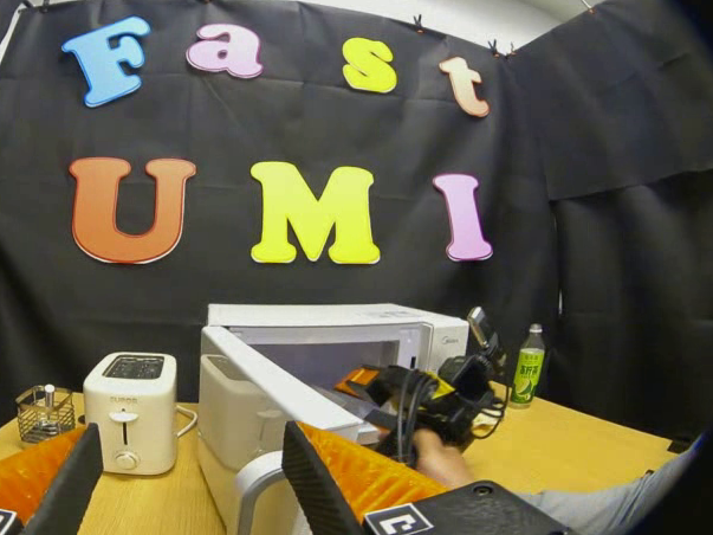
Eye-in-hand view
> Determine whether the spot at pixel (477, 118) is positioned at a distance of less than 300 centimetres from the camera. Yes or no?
yes
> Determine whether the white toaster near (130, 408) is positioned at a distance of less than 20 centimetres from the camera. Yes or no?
no
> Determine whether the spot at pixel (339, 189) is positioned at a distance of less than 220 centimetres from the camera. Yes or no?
yes
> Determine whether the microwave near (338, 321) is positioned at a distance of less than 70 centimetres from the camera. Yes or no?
yes
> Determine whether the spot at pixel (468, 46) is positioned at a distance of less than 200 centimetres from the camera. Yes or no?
yes
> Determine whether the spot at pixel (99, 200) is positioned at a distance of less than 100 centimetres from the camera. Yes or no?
yes
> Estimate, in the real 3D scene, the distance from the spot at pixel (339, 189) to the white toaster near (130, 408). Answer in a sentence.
distance from the spot at pixel (339, 189) to the white toaster near (130, 408) is roughly 76.7 centimetres
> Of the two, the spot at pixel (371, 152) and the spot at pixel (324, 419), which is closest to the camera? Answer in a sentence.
Between the spot at pixel (324, 419) and the spot at pixel (371, 152), the nearer to the camera turns out to be the spot at pixel (324, 419).
